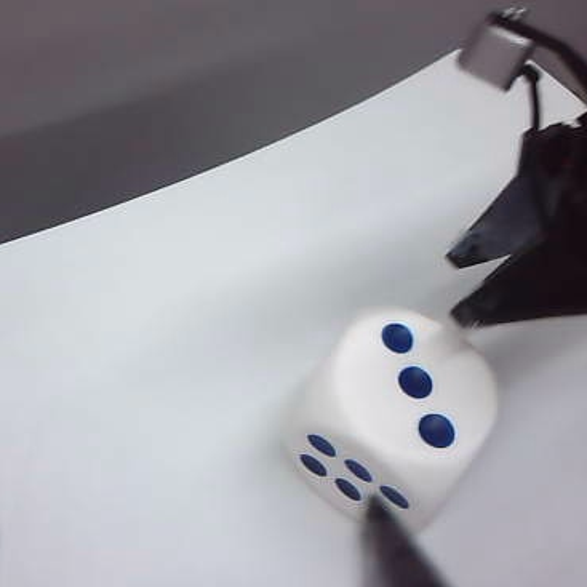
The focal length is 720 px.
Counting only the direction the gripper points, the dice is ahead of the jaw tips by 183 mm.
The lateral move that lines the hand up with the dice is 77 mm to the right.
